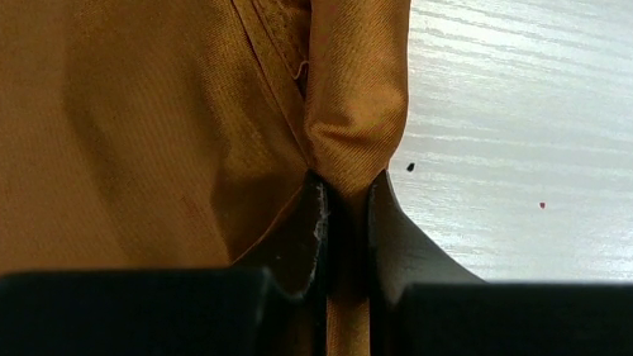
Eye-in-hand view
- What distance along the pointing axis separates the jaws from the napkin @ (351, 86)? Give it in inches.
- 0.4 in
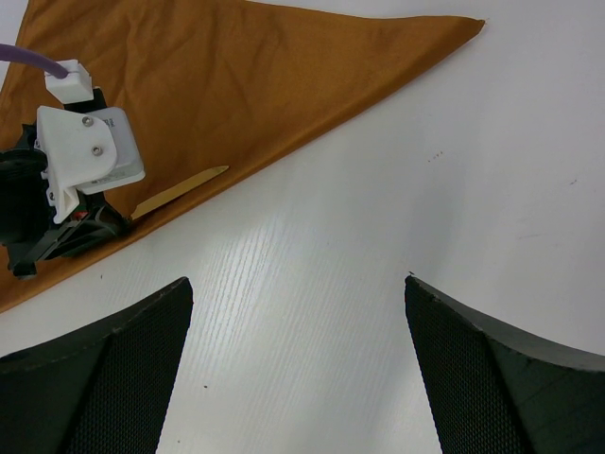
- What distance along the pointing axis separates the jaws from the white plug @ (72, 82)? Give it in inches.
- 4.5 in
